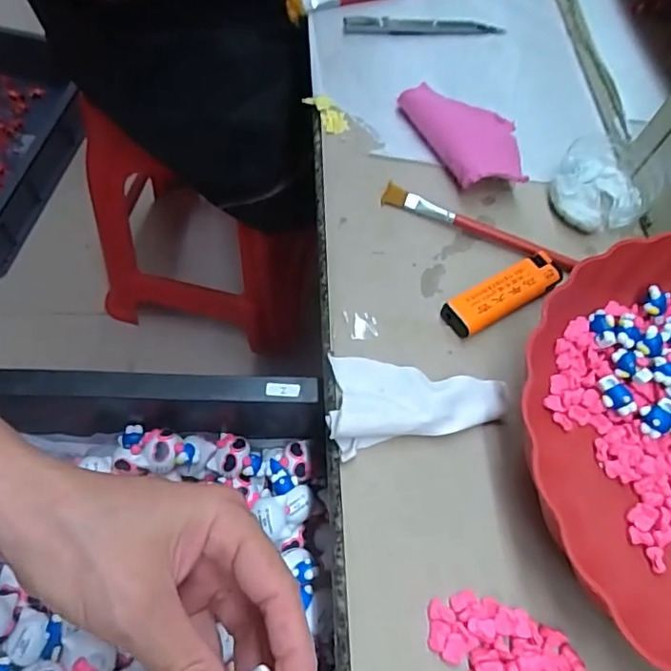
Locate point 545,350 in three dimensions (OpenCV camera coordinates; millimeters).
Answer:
(118, 8, 307)

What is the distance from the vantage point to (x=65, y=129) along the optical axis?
45.50 inches

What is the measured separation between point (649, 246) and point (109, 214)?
0.806m

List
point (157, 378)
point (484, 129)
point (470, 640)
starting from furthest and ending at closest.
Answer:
1. point (484, 129)
2. point (157, 378)
3. point (470, 640)

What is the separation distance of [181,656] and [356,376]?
0.154 metres

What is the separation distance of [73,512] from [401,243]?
238 millimetres

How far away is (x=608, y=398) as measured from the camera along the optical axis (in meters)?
0.295

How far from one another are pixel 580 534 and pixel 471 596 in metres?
0.069

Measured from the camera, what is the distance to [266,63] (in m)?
0.570

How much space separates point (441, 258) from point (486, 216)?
0.051 m

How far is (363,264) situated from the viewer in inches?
13.17

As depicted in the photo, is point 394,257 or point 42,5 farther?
point 42,5

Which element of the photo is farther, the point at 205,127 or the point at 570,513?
the point at 205,127

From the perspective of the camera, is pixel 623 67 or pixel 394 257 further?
pixel 623 67

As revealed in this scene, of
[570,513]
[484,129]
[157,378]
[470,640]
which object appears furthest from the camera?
[484,129]

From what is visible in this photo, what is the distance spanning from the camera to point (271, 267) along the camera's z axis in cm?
91.7

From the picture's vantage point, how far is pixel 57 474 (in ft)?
0.661

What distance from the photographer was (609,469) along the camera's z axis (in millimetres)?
286

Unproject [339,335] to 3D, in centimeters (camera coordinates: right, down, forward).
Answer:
(0.2, 0.0, 31.1)

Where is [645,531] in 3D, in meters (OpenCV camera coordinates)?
(0.154, 0.097, 0.271)

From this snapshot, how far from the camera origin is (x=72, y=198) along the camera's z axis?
3.951 ft

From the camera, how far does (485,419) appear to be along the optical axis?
0.951 feet

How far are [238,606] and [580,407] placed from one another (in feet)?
0.666
